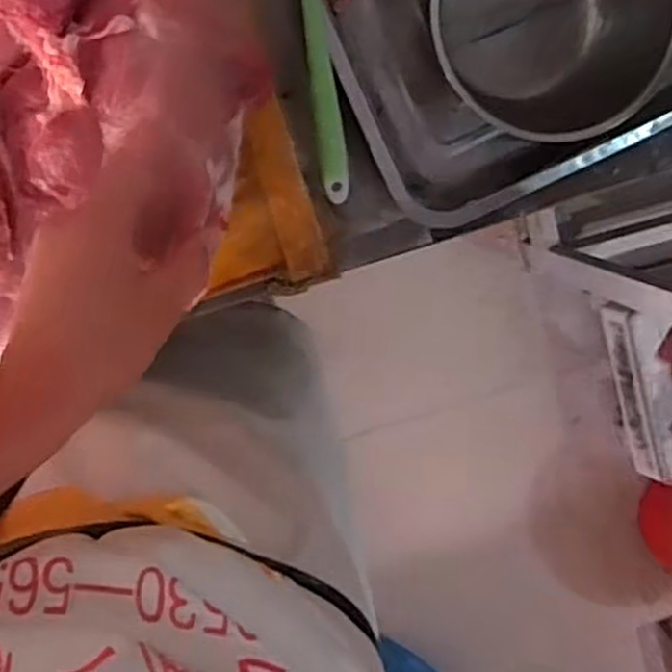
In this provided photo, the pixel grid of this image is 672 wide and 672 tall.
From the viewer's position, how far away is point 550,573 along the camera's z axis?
1.737m

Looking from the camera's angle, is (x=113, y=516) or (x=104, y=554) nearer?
(x=104, y=554)

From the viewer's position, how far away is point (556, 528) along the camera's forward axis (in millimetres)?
1704

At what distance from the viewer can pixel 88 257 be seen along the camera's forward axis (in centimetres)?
36.5

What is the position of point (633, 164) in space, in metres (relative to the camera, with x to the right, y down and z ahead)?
(0.227, -0.137, 0.605)

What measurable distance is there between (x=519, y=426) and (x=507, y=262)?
14.14 inches

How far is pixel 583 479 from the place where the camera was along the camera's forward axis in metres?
1.643

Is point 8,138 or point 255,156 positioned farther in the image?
point 255,156

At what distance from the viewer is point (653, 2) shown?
507 mm

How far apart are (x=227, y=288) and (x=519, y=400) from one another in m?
1.224

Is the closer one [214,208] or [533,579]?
[214,208]

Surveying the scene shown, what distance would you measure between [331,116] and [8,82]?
21.3 cm

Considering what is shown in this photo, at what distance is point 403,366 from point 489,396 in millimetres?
182

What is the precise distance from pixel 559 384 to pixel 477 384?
0.536ft

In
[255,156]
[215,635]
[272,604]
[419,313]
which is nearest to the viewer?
[215,635]

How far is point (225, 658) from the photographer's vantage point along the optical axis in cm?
37.9

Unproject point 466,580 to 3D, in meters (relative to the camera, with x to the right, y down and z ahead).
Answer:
(0.264, 0.503, 1.800)

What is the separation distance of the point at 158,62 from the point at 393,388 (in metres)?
1.343

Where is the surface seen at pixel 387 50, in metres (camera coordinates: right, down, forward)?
(0.038, -0.211, 0.536)

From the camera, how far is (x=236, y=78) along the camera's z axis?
0.435 m

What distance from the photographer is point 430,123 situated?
557 millimetres

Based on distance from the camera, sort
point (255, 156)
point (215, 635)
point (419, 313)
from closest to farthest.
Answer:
point (215, 635)
point (255, 156)
point (419, 313)

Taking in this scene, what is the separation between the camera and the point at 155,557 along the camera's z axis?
1.273 feet
